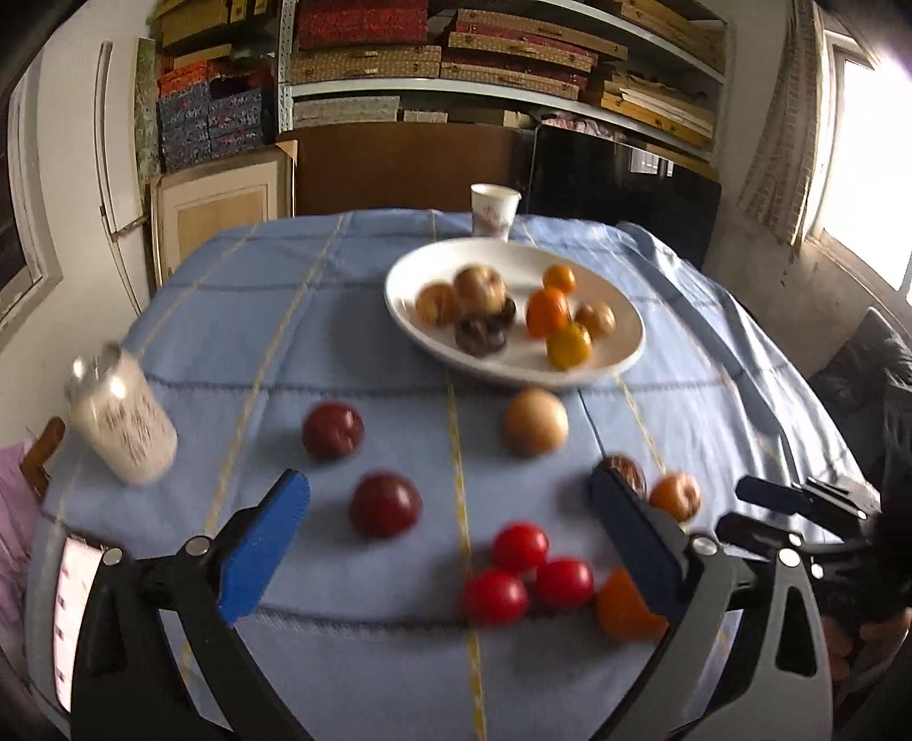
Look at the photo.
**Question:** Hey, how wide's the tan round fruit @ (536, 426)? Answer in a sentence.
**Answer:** From the image, the width of the tan round fruit @ (536, 426) is estimated at 4.3 cm.

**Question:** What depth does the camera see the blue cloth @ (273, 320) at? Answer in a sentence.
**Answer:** The depth at the blue cloth @ (273, 320) is 32.1 cm.

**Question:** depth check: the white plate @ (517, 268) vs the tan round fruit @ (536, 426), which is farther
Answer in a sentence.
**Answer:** Between the white plate @ (517, 268) and the tan round fruit @ (536, 426), the greater distance from the camera belongs to the white plate.

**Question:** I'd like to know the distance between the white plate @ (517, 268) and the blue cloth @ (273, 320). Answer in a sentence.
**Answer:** The distance from the white plate @ (517, 268) to the blue cloth @ (273, 320) is 28.8 cm.

